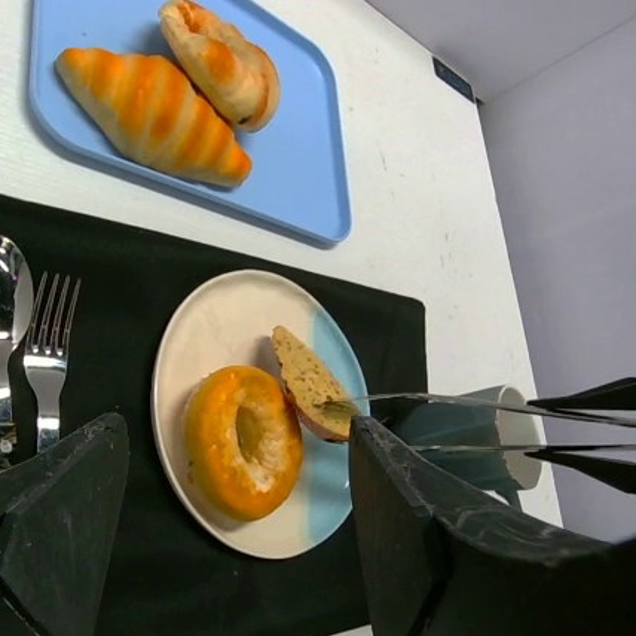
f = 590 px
the slice at (308, 379) left/right of gripper ... right
distance from camera to the bagel at (242, 430) ... 37.7 centimetres
the slice at (308, 379) offset from fingertips along pointing direction ... 16.4 centimetres
